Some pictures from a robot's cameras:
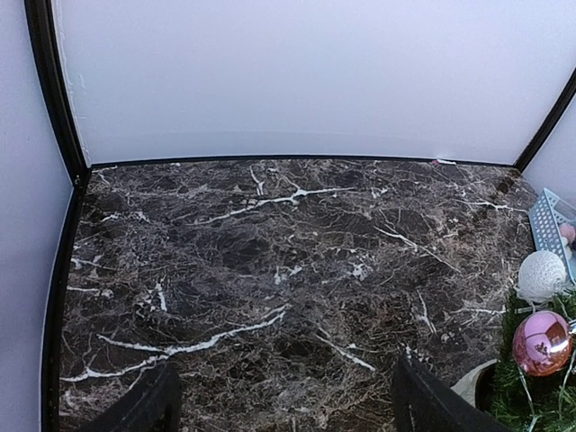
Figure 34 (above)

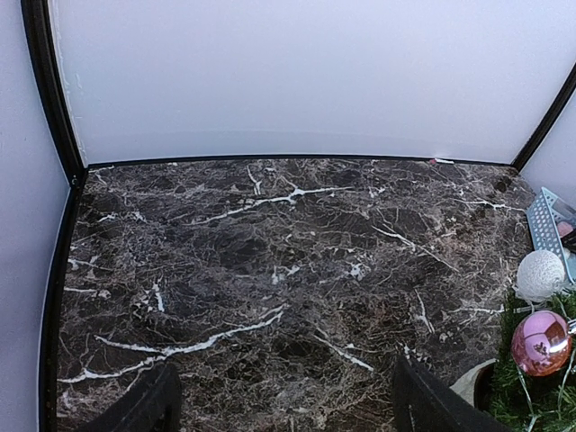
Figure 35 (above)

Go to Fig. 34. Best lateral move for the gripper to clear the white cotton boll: left.
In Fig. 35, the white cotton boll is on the right.
